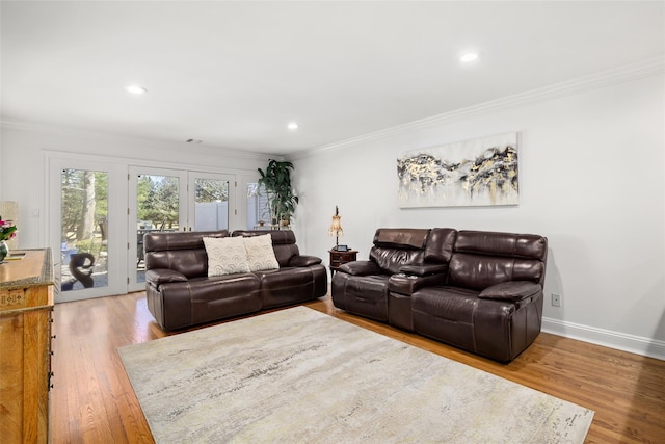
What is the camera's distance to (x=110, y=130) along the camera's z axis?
4.59 m

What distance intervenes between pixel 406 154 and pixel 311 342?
2.79 meters

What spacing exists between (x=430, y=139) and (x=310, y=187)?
2611 millimetres

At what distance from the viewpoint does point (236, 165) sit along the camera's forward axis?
242 inches

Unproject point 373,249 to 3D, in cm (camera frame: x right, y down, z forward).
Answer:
(55, 36, 435)

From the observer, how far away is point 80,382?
231 centimetres

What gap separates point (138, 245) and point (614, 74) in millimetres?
6185

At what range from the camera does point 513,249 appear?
310cm

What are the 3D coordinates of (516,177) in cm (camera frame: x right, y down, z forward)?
(194, -47, 342)

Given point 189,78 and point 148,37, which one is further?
point 189,78

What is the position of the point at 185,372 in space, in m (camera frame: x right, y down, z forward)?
(-1.10, 1.12, 2.42)

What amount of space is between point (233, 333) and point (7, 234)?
191cm

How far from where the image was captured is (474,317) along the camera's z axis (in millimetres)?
2646

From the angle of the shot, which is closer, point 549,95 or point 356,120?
point 549,95

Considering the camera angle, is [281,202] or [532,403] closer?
[532,403]

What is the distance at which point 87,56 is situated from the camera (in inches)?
98.0

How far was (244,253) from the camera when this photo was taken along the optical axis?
4.21 m

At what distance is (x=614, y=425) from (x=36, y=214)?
6120 mm

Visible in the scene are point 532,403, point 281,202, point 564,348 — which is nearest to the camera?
point 532,403

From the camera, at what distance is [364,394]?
210cm

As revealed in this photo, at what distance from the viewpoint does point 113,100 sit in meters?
3.41

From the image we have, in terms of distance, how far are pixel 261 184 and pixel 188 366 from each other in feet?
13.9

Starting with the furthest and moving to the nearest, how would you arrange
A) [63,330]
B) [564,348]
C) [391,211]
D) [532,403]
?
1. [391,211]
2. [63,330]
3. [564,348]
4. [532,403]
